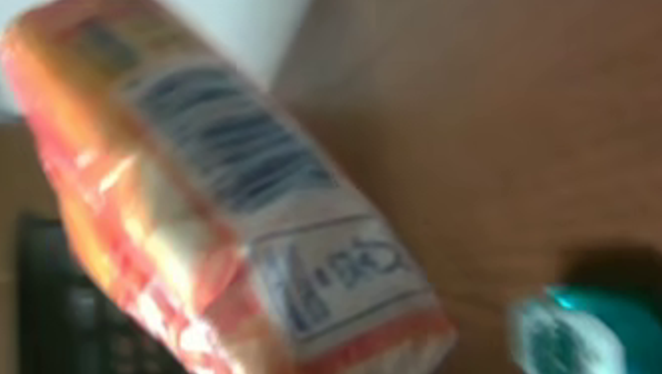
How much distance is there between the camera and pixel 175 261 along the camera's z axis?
0.222 feet

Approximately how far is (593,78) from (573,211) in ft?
0.198

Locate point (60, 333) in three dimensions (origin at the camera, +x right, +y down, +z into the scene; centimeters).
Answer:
(-18.5, 10.0, 42.9)

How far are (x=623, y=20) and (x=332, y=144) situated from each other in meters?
0.384

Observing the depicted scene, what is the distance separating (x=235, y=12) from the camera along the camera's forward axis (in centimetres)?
68.3

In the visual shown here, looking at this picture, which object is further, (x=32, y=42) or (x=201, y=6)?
(x=201, y=6)

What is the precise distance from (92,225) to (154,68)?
21mm

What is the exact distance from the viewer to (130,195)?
0.071m

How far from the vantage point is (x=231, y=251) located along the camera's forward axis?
67 mm

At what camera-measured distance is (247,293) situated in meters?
0.066

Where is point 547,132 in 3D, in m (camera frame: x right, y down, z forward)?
(0.103, -0.026, 0.313)

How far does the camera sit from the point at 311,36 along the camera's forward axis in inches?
26.23

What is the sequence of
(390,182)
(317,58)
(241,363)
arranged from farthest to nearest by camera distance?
1. (317,58)
2. (390,182)
3. (241,363)

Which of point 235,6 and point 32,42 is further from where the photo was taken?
point 235,6

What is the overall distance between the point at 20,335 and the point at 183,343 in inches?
15.94

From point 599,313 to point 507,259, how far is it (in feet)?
0.349

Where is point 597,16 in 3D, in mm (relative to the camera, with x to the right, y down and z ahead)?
(111, -71, 276)

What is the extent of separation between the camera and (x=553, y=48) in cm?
30.4

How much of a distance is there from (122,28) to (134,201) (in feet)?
0.087

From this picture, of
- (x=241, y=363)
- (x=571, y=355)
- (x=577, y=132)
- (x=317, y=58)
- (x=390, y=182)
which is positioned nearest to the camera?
(x=241, y=363)

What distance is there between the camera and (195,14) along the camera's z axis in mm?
677

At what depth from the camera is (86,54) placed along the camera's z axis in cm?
8.0

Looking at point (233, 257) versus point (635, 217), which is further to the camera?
point (635, 217)
